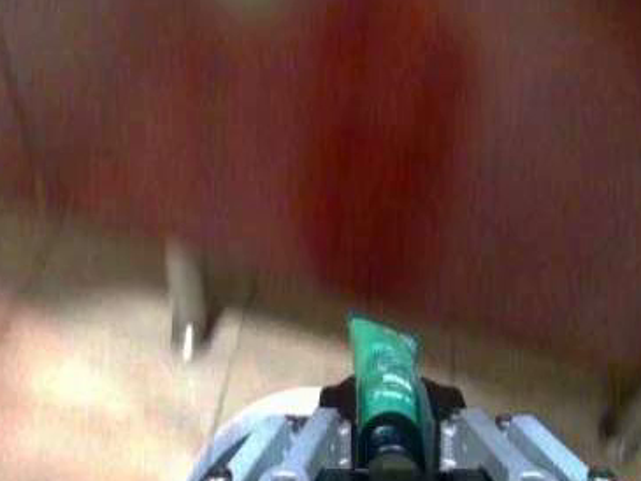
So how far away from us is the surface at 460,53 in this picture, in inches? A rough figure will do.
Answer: ~17 inches
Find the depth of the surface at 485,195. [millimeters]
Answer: ~501 millimeters
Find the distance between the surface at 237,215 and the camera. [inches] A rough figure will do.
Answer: ~23 inches
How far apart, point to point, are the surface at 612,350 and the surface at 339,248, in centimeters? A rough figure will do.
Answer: ~30 centimeters
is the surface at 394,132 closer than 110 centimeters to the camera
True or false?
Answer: True
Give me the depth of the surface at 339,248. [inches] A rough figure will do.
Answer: ~23 inches
